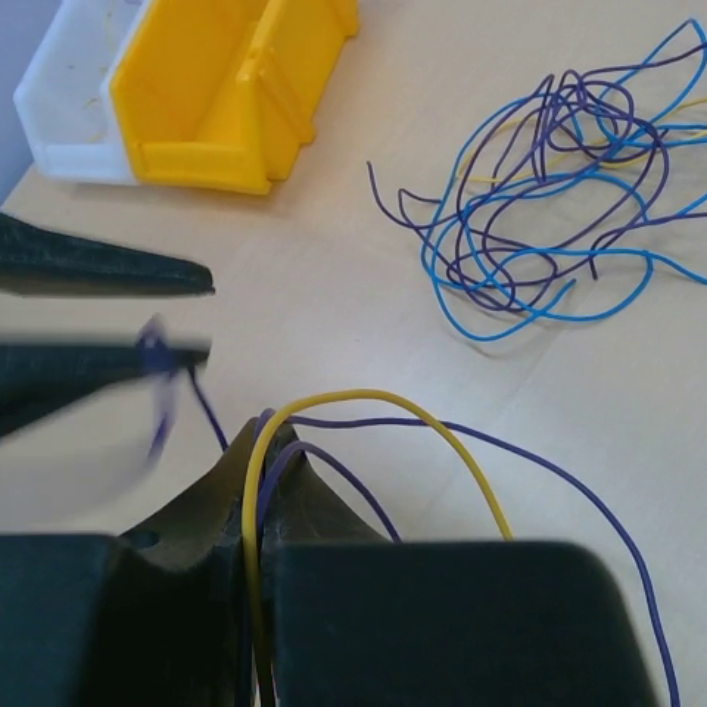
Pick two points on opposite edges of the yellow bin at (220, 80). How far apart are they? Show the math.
Actual span ≈ 13.6 cm
Opposite edges: (112, 97), (320, 97)
Apparent span = 320 - 112 = 208 px
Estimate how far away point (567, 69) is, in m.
0.29
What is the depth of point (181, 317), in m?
0.39
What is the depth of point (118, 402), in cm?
38.5
